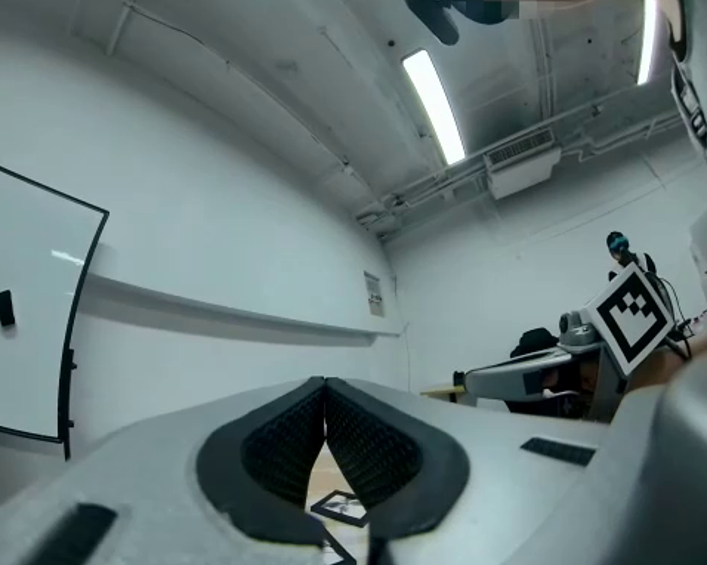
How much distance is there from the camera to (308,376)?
157.5 centimetres

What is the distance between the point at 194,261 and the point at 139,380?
637 mm

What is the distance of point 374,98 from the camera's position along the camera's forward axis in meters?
1.597

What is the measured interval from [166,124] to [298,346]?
1768 millimetres

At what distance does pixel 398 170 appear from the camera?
243.4cm

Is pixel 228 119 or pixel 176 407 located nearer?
pixel 176 407

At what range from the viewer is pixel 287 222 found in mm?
1661

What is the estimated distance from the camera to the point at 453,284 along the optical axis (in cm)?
275.1

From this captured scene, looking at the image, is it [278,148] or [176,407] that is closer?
[176,407]

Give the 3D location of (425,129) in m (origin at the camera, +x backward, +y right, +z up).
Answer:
(-1.894, 0.743, 1.486)

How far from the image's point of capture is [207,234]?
3.447 feet

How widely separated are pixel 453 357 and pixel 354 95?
2911 mm

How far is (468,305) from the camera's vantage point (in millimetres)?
2600

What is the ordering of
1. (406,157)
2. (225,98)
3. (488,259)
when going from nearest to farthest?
1. (225,98)
2. (406,157)
3. (488,259)

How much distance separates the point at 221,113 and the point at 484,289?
3.212 meters

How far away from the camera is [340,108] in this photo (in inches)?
64.84

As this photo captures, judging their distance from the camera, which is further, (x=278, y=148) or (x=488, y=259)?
(x=488, y=259)

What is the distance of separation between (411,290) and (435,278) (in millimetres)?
351

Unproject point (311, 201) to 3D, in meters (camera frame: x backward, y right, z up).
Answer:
(-2.052, -0.401, 0.788)

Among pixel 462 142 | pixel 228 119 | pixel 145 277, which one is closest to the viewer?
pixel 145 277

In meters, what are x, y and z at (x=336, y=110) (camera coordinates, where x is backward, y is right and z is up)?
(-1.651, -0.113, 1.523)

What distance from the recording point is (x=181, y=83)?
0.950 m

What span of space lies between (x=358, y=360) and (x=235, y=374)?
130.8 cm
